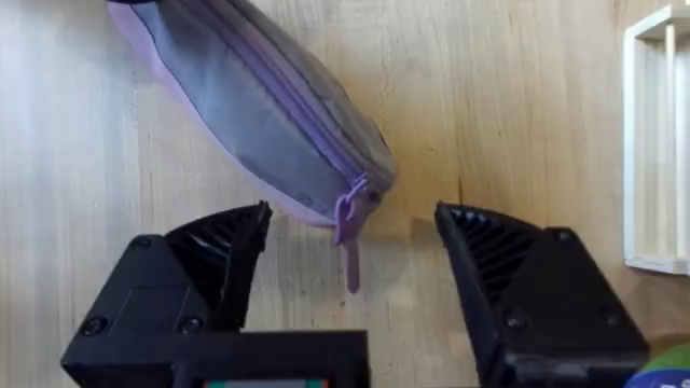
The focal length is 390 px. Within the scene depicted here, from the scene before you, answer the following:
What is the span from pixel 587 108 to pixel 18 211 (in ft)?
1.372

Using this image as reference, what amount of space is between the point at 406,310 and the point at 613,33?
10.79 inches

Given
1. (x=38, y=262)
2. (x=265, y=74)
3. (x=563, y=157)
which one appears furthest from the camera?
(x=563, y=157)

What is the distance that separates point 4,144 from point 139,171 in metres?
0.091

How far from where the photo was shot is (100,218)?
27.0 cm

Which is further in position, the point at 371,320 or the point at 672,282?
the point at 672,282

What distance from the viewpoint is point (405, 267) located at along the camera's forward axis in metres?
0.286

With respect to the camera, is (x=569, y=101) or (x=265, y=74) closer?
(x=265, y=74)

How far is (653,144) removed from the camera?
30.0cm

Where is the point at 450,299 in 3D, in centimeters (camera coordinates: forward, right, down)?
(28.7, 7.3, 8.1)

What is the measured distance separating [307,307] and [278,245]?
4.8 cm

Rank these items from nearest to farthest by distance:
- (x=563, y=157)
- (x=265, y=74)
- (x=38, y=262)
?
(x=265, y=74)
(x=38, y=262)
(x=563, y=157)

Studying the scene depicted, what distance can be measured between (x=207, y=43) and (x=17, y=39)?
178mm

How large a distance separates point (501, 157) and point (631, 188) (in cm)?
10.1

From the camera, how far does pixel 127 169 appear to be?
273 millimetres

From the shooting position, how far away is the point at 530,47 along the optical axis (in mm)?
308

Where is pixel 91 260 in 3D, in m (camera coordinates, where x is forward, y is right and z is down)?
(0.267, -0.175, 0.049)

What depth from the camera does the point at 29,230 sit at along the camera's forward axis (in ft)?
0.871

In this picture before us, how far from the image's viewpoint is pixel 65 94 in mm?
273

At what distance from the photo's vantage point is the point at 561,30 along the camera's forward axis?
1.021 ft

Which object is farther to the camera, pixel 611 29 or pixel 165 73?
pixel 611 29

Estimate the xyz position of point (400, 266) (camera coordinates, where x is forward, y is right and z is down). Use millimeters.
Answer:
(285, 37, 57)

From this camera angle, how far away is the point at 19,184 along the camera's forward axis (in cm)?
26.7
